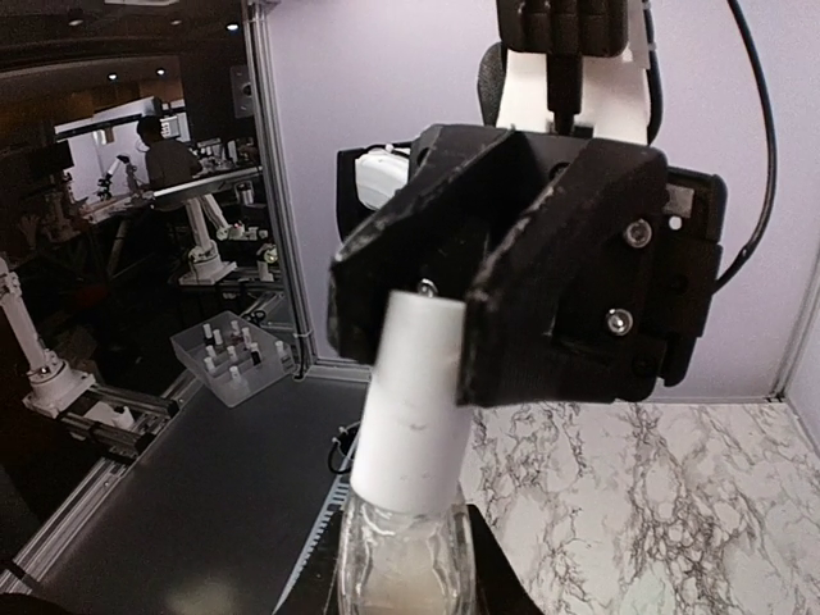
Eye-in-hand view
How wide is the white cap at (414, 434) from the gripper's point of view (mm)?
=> About 15 mm, judging by the image.
